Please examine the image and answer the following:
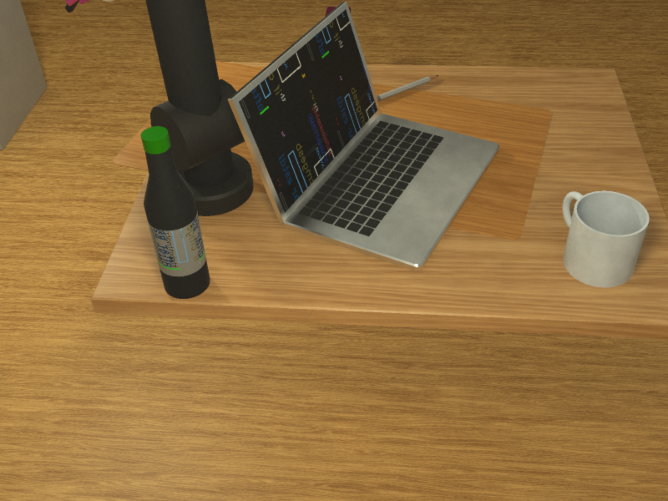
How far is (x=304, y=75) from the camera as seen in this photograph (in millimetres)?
1109

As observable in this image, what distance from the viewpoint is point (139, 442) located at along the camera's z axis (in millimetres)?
1770

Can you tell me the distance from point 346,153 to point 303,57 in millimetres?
170

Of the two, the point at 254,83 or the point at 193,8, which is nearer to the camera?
the point at 193,8

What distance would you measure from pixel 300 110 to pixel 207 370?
98.9 centimetres

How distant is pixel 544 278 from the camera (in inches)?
39.58

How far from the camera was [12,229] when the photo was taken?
7.707ft

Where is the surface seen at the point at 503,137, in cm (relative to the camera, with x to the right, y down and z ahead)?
(27.0, -18.0, 124.3)

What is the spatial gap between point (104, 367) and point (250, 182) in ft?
3.274

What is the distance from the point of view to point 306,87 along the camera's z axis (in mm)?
1113

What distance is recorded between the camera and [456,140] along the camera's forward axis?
1.220 m

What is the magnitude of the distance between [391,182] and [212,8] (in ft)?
8.399

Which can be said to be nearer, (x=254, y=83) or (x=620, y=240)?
(x=620, y=240)

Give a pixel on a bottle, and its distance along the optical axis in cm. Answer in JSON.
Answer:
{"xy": [173, 220], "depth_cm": 91.3}

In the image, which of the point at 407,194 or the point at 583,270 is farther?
the point at 407,194

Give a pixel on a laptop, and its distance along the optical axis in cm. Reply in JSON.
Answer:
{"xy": [352, 152], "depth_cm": 120.3}

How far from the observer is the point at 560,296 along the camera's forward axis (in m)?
0.981

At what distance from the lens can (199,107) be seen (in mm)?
1029

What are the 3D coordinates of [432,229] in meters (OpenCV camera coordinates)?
(0.135, -0.029, 1.065)
